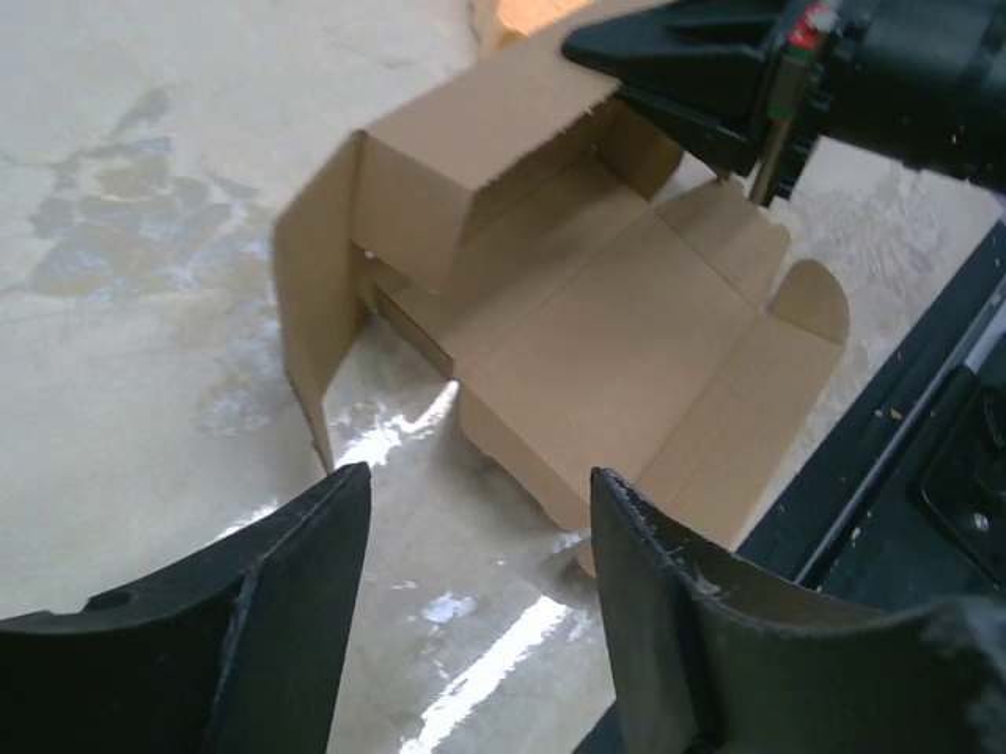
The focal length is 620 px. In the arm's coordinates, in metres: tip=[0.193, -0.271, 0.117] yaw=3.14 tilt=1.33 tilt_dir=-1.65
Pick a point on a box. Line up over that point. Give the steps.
Box: pixel (609, 330)
Where the gripper would land: (406, 562)
Offset right in the picture ≈ 0.094 m
Offset up in the picture ≈ 0.120 m
Picture right, in the arm's axes = (cos(yaw), sin(yaw)) = (cos(3.14), sin(3.14)) = (-1.000, 0.002)
Picture up, in the arm's axes = (-sin(yaw), cos(yaw)) = (-0.002, -1.000)
Move = offset right * picture right + offset up * picture up = 0.094 * (-1.000, 0.002) + 0.120 * (-0.002, -1.000) = (-0.094, -0.120) m
Target = tip + move = (0.193, -0.271) + (-0.094, -0.120) = (0.099, -0.391) m
Distance to move = sqrt((-0.094)^2 + (-0.120)^2) = 0.152 m
Lined up to begin with (within 0.02 m)? 0.152 >= 0.02, so no
